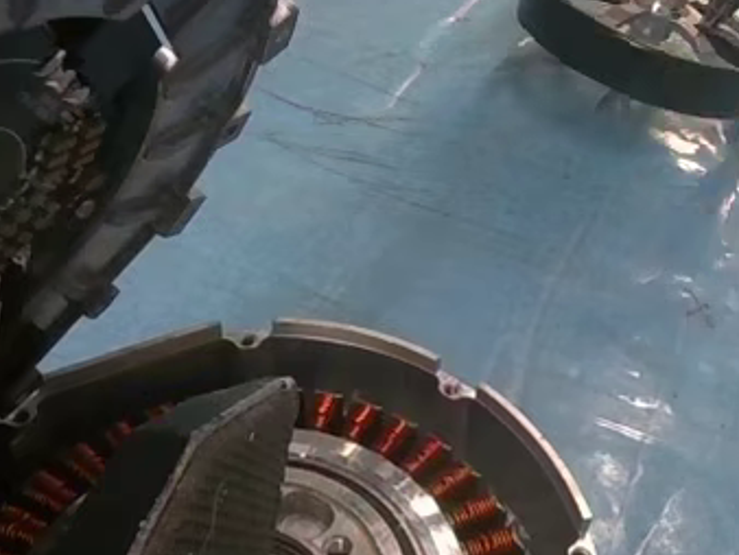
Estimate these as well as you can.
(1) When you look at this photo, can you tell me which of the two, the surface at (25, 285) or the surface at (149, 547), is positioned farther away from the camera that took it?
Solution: surface at (25, 285)
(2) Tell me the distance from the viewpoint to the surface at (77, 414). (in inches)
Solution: 5.1
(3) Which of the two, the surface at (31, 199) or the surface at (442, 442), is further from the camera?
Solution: surface at (442, 442)
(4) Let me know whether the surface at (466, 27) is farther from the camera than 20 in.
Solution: no
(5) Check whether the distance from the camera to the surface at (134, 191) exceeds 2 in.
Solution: yes
